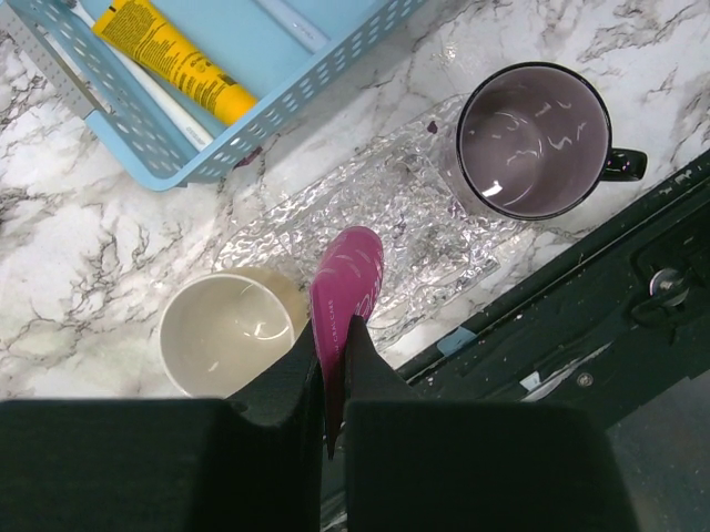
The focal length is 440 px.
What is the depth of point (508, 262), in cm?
34.6
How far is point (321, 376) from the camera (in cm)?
10.2
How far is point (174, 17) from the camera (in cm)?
32.6
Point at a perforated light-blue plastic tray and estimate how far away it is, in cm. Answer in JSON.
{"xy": [279, 105], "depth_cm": 28.3}
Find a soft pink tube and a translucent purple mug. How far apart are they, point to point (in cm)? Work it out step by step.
Soft pink tube: pixel (348, 272), depth ≈ 14.0 cm
Translucent purple mug: pixel (531, 137), depth ≈ 32.2 cm
Difference across the image ≈ 16.5 cm
Depth difference = 32.2 − 14.0 = 18.2 cm
Total distance = √(difference across the image² + depth difference²) = √(16.5² + 18.2²) = 24.6 cm
